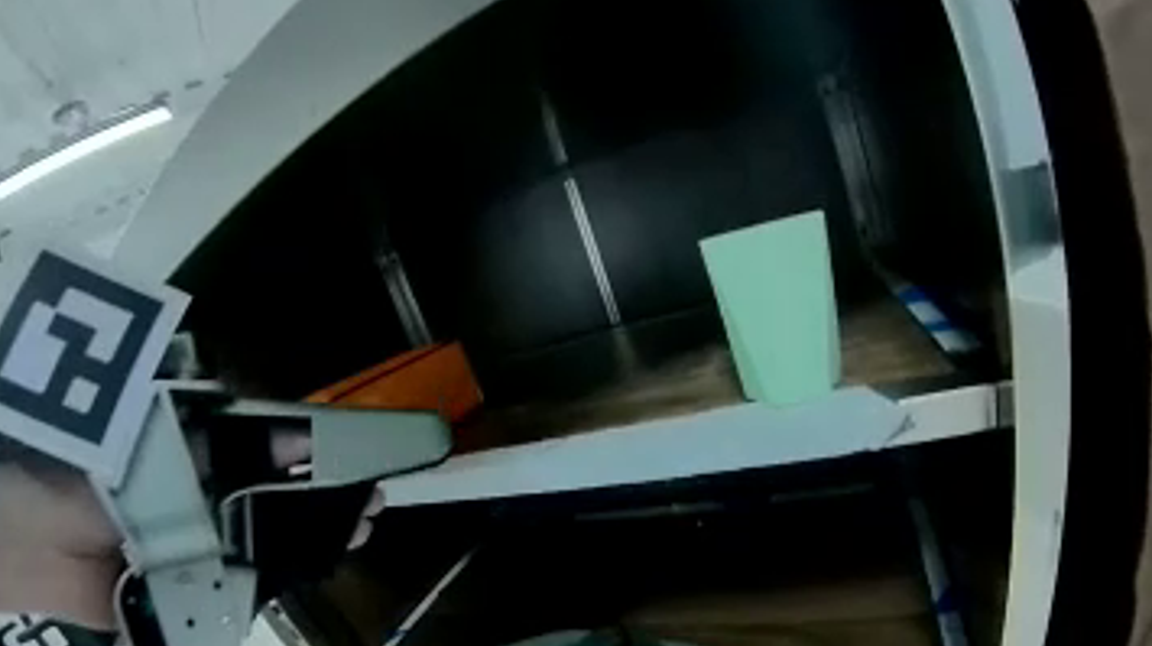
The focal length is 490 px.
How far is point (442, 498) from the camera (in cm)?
34.4
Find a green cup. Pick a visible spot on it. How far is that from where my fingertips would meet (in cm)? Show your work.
Where the fingertips would meet: pixel (606, 626), depth ≈ 10.7 cm
Green cup: pixel (770, 274), depth ≈ 22.7 cm
Forward = object depth − fingertip depth = 22.7 − 10.7 = 12.0 cm
Right of the fingertips ≈ 7.2 cm
Down from the fingertips ≈ -11.2 cm
Total distance = √(forward² + right² + down²) = √(12.0² + 7.2² + (-11.2)²) = 17.9 cm
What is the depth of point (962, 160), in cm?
18.4
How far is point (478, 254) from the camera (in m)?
0.719
